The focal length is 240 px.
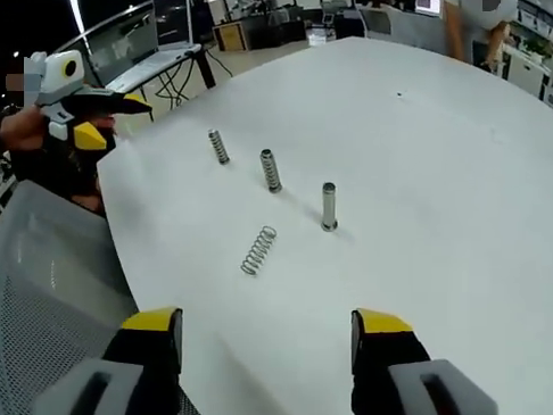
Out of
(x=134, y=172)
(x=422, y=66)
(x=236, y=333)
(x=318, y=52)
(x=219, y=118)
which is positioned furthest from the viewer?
(x=318, y=52)

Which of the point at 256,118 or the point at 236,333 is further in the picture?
the point at 256,118

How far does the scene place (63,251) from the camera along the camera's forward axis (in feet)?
0.728

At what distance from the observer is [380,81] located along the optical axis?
0.492 metres

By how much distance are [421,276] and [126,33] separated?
6239 mm

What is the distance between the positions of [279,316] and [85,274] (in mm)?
255

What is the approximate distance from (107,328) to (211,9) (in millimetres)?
6140

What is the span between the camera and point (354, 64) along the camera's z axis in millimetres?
600

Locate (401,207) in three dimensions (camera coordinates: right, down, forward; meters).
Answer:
(0.143, 0.000, 0.250)

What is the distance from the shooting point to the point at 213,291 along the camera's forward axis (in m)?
0.224

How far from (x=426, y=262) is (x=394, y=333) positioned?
0.532 feet

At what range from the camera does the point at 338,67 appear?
59.0 cm

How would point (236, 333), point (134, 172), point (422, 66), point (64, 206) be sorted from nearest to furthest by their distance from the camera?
point (236, 333) < point (64, 206) < point (134, 172) < point (422, 66)

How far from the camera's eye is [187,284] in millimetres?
234

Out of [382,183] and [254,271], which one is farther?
[382,183]

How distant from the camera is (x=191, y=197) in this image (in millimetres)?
324

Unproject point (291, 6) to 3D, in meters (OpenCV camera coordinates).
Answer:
(0.414, -4.348, 3.846)

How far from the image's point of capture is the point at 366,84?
484 mm

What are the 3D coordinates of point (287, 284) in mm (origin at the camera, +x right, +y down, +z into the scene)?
(11, 72, 218)

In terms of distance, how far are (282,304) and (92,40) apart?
6141mm

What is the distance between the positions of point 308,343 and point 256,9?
5.697 meters

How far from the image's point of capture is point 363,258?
8.66 inches

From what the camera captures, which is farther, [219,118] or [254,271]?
[219,118]
